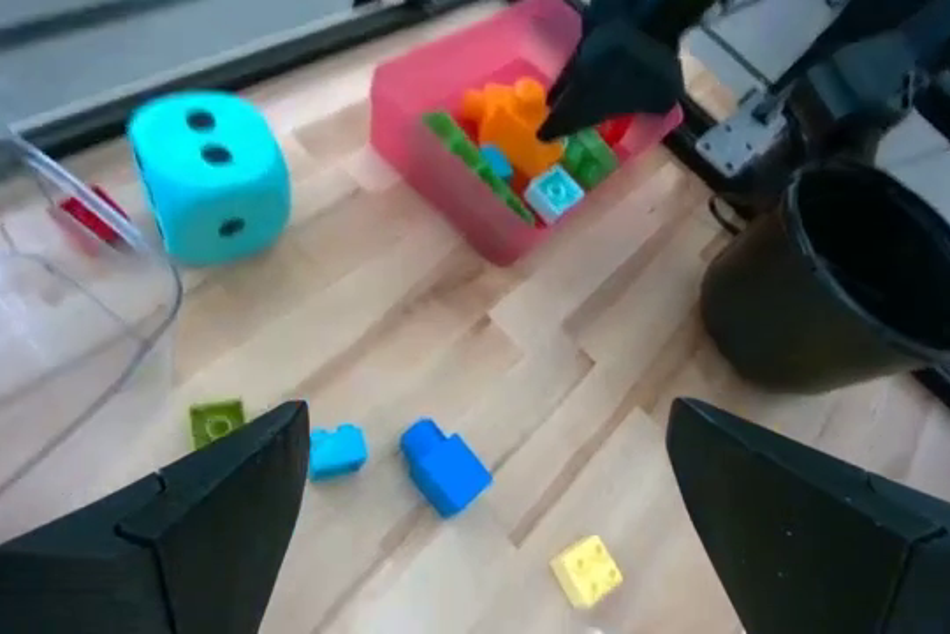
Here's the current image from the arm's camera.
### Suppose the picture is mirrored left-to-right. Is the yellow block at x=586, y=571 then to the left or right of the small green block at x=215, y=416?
left

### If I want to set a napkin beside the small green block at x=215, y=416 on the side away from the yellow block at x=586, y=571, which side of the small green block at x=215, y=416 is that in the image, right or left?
left

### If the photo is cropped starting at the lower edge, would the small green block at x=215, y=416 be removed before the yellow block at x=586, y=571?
no

